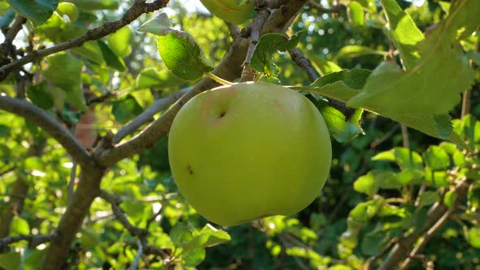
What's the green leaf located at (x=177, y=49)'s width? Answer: Approximately 0.7 inches.
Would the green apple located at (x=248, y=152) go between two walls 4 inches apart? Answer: Yes
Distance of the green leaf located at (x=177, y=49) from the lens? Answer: 15.8 inches from the camera.
